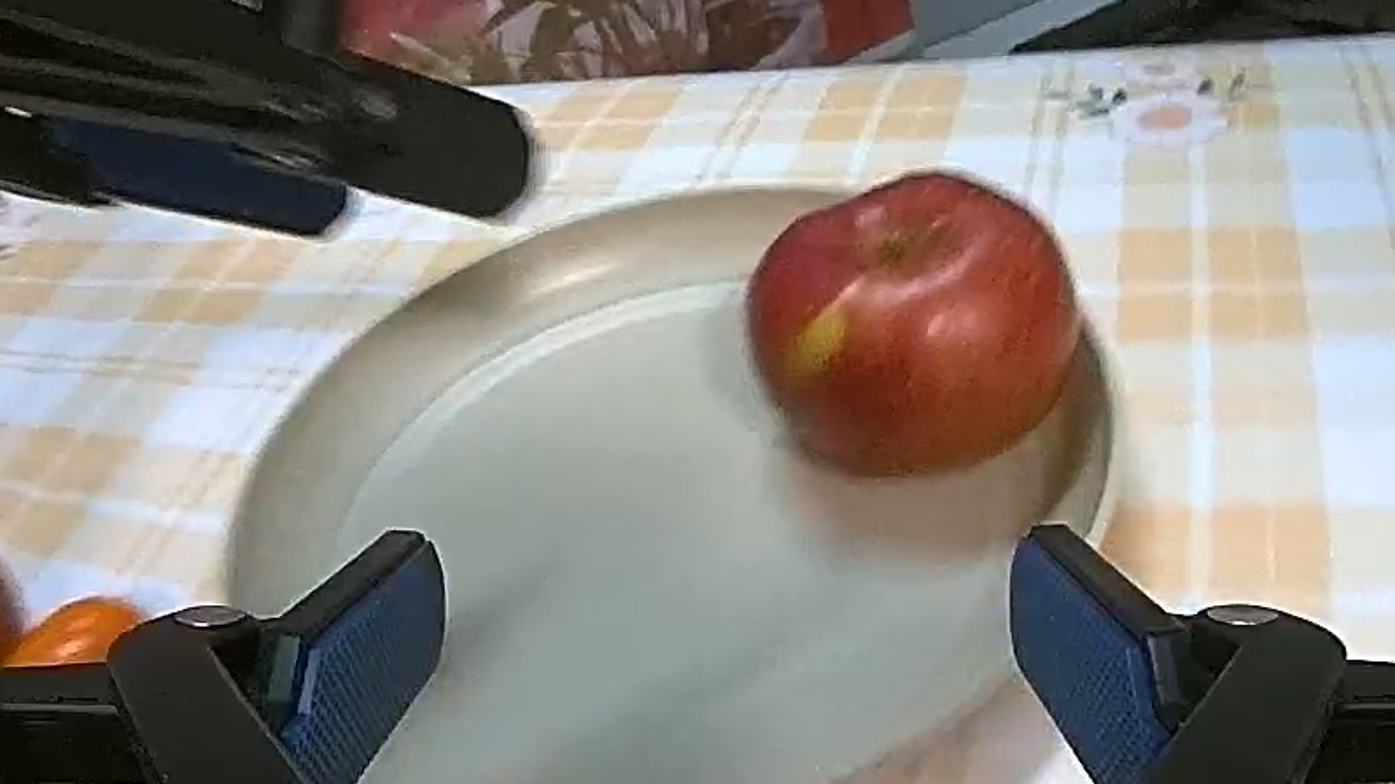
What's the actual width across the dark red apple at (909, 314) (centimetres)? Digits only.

6.4

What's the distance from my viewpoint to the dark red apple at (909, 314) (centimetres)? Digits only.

24.6

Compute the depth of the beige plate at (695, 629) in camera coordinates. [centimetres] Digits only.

25.8

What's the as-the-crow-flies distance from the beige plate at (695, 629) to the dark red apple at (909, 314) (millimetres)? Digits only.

77

